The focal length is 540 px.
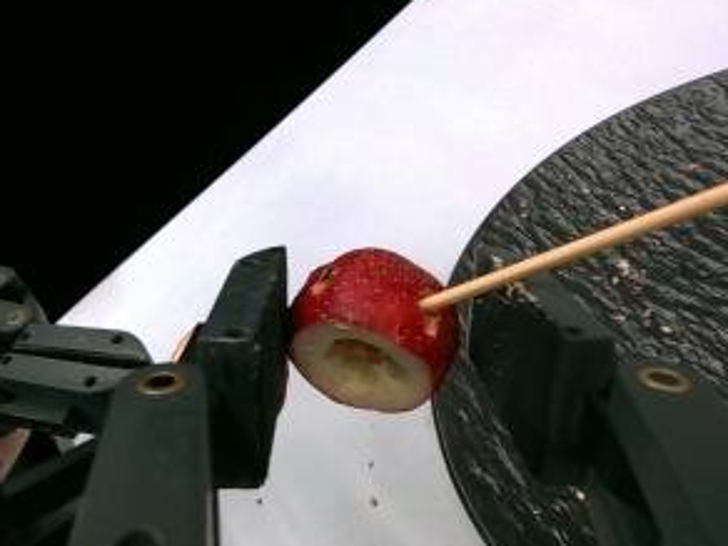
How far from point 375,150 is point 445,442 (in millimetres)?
242

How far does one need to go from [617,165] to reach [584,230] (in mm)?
30

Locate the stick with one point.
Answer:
(661, 215)

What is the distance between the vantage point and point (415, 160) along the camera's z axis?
334 mm

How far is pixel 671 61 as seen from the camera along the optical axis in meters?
0.264

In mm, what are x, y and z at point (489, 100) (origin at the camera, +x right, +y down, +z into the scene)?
(76, -105, 330)

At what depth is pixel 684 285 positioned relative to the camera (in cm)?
17.6

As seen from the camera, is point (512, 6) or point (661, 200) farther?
point (512, 6)

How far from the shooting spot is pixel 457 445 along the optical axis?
0.169 meters

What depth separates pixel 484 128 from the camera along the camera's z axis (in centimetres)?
31.5

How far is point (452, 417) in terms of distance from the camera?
176 mm

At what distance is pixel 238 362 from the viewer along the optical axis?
0.071 m

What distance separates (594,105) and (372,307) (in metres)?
0.236

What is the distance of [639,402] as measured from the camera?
0.209ft

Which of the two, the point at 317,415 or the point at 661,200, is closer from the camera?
the point at 661,200

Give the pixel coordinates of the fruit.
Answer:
(365, 332)

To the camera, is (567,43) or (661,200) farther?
(567,43)

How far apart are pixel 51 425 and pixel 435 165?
0.794 feet

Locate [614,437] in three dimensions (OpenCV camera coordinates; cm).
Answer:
(3.0, 2.0, 6.6)
